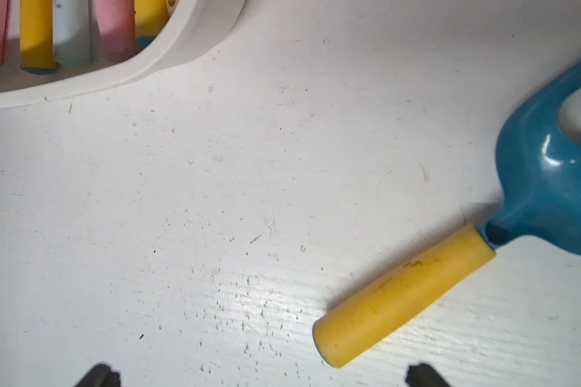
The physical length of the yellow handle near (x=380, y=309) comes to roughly four inches.
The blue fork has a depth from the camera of seven inches.
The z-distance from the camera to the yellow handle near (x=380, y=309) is eight inches.
